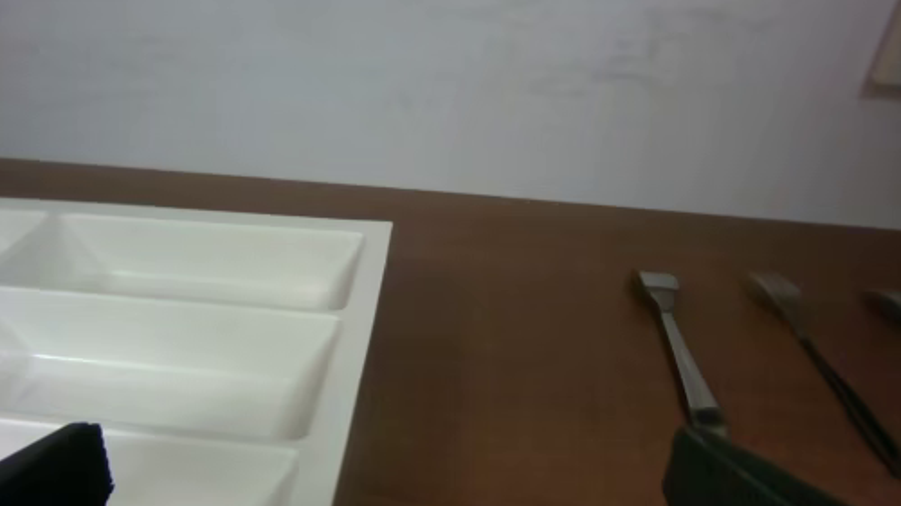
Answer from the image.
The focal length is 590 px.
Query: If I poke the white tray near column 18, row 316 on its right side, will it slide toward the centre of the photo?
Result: no
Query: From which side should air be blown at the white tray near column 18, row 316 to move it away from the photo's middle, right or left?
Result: right
